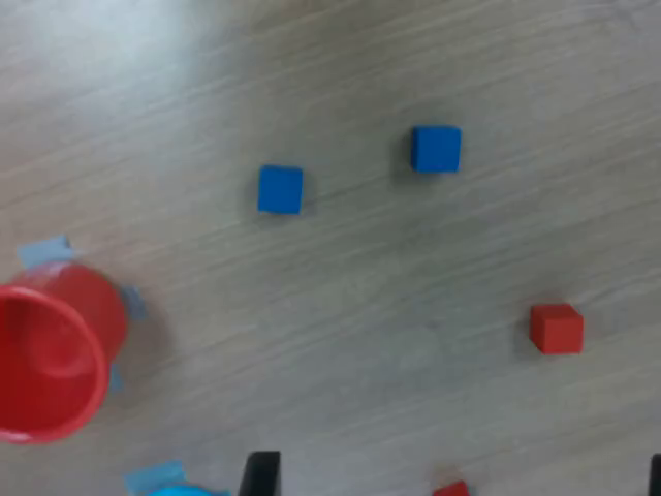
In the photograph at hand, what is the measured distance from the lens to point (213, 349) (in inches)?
17.06

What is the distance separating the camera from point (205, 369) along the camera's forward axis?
0.437 m

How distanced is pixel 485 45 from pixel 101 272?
28.2 cm

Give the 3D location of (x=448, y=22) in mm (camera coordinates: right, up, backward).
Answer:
(71, 137, -381)

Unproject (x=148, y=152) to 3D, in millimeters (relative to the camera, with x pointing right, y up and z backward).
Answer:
(-113, 61, -395)

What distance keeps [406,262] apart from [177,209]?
15.4 cm

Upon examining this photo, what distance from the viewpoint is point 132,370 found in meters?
0.435

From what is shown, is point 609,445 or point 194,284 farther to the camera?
point 609,445

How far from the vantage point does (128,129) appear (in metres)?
0.391

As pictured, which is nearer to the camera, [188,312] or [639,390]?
[188,312]

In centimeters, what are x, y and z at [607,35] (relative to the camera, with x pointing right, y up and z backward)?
(16.9, 13.0, -38.7)

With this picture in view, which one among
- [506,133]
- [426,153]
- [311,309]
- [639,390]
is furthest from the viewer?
[639,390]

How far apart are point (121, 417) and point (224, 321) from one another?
10.2 cm

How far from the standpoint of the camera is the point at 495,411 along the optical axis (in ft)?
1.495

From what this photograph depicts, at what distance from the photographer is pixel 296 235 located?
0.413 meters

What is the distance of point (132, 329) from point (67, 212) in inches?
3.44

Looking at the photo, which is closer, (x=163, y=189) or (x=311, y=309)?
(x=163, y=189)

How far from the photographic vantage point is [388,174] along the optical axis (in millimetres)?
404

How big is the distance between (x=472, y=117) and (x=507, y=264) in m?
0.101

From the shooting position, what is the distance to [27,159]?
1.290 ft

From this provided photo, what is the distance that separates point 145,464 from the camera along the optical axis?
45.5 cm

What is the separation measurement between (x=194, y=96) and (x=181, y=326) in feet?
0.498

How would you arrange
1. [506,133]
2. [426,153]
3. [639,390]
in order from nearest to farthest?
[426,153] → [506,133] → [639,390]
